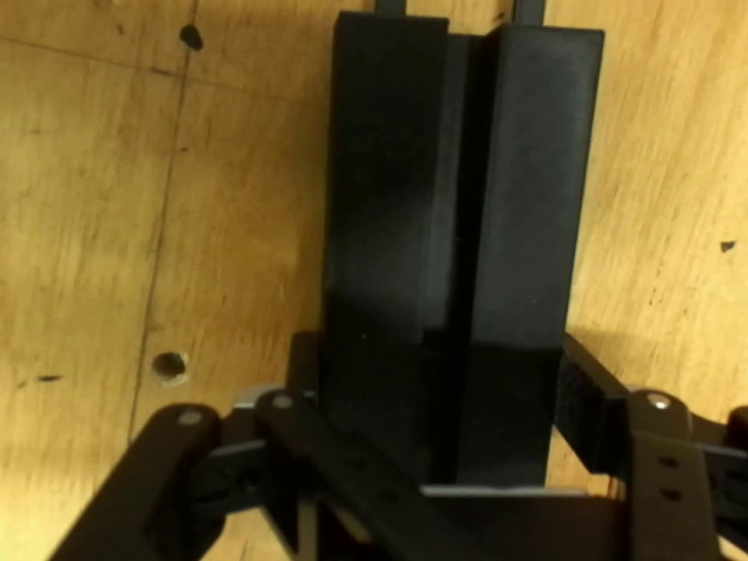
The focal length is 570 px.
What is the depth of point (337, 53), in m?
0.13
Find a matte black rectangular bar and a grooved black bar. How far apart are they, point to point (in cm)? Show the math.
Matte black rectangular bar: at (547, 57), depth ≈ 13.2 cm
Grooved black bar: at (388, 75), depth ≈ 13.1 cm
Gap in the image plane ≈ 3.7 cm
Depth gap = 13.2 − 13.1 = 0.1 cm
Distance = √(gap in the image plane² + depth gap²) = √(3.7² + 0.1²) = 3.7 cm
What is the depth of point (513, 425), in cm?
15.2
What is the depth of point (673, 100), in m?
0.16
